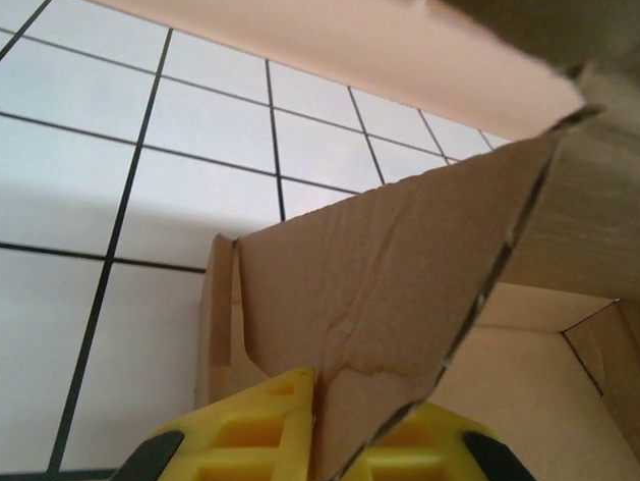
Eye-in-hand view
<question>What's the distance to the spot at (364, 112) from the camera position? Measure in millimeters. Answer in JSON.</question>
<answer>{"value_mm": 442}</answer>
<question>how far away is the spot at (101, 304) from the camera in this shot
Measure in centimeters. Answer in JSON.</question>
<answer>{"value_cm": 18.9}</answer>
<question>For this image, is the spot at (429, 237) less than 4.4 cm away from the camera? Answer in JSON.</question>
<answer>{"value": false}</answer>
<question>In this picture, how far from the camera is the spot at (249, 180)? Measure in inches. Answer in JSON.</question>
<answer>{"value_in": 11.5}</answer>
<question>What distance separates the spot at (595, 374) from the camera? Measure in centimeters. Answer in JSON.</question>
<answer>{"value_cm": 29.2}</answer>
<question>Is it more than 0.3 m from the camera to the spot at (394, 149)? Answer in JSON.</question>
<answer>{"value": true}</answer>
